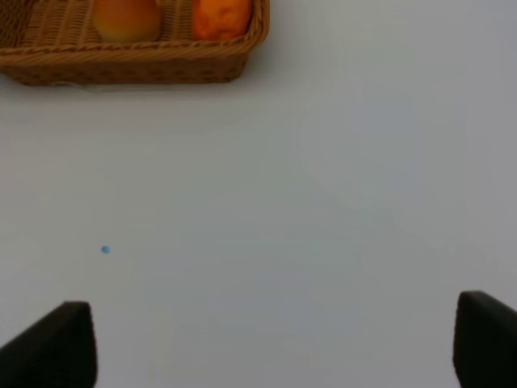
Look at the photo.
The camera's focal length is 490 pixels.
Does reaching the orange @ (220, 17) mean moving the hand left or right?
left

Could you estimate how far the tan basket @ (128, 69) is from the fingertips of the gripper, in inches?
15.4 in

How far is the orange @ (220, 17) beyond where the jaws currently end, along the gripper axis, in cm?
37.3 cm

